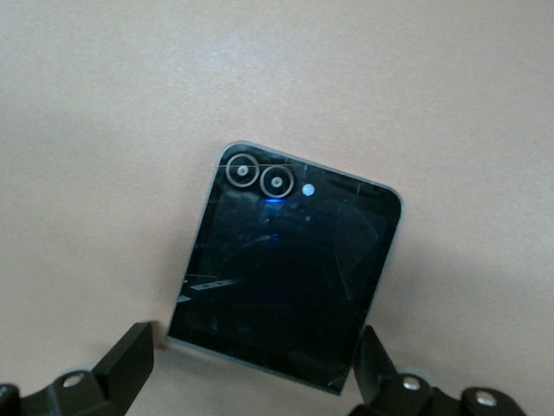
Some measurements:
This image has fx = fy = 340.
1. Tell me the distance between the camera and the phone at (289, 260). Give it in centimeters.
The depth is 14 cm.
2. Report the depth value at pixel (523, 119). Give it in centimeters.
It's 14 cm away.
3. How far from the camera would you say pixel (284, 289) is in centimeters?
It's 14 cm away.
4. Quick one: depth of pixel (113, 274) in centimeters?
I'd estimate 15 cm.
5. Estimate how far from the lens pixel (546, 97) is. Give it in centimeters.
Roughly 13 cm.
